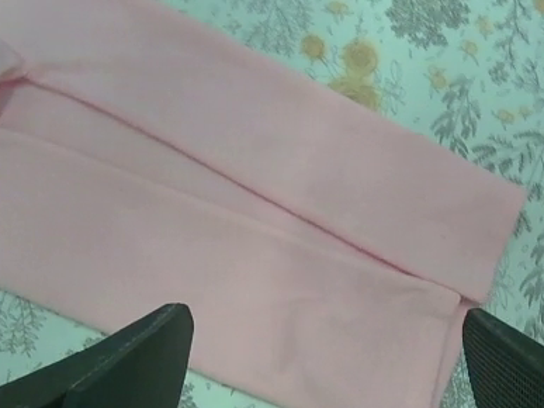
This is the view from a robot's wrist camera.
Between pixel 394,38 and pixel 49,352, the one that lies farther from the camera is pixel 394,38.
The real-world distance between pixel 394,38 and pixel 443,342 is approximately 252mm.
The distance from the camera to pixel 443,342 is 374mm.
Between pixel 142,251 and pixel 151,103, the distance is 112mm.
Pixel 409,222 has a depth from the camera of 405mm.
The distance from the camera to pixel 142,251 comes out to 383mm.
